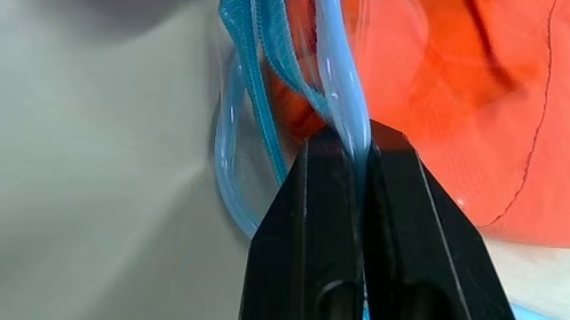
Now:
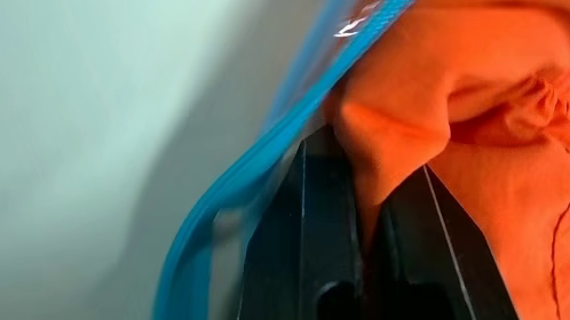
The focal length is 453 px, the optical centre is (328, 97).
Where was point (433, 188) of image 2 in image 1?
on the gripper
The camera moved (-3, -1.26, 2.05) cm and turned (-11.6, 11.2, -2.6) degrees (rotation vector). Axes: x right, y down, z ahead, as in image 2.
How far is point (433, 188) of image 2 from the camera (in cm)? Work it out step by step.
In image 1: it moves with the camera, so can't triangulate
Estimated depth: about 6.8 cm
